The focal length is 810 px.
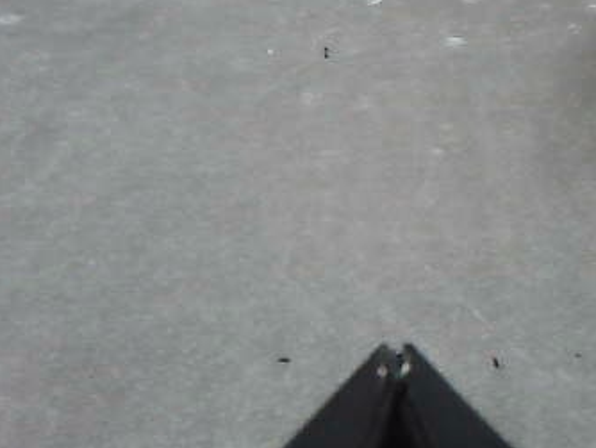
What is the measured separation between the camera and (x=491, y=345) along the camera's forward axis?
0.899 feet

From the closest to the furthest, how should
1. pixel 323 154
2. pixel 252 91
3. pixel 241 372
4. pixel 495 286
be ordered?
pixel 241 372
pixel 495 286
pixel 323 154
pixel 252 91

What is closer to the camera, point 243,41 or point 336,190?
point 336,190

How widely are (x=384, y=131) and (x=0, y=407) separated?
0.21 metres

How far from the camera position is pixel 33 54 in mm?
504

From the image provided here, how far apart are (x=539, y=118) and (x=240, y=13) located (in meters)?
0.23

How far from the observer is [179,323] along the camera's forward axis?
300 mm

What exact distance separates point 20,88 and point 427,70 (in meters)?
0.22

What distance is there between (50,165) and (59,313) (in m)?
0.11

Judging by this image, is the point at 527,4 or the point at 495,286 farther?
the point at 527,4

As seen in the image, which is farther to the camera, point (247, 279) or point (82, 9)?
point (82, 9)

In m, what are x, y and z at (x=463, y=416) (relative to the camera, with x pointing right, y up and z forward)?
(0.021, -0.025, 0.102)

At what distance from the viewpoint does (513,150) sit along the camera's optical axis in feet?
1.22

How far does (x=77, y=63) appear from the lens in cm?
48.9

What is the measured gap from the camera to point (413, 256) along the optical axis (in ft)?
1.04

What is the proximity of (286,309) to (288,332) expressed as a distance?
1.3 centimetres

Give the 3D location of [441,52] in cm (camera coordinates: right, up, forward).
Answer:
(8.3, 10.0, 46.3)

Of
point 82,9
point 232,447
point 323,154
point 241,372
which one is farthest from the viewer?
point 82,9

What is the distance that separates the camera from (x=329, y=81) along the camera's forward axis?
0.45m

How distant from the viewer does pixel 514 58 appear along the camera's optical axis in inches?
17.69

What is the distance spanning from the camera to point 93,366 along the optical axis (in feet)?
0.94

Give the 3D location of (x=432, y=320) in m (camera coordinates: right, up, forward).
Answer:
(0.048, -0.035, 0.287)

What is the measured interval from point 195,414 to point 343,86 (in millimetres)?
226
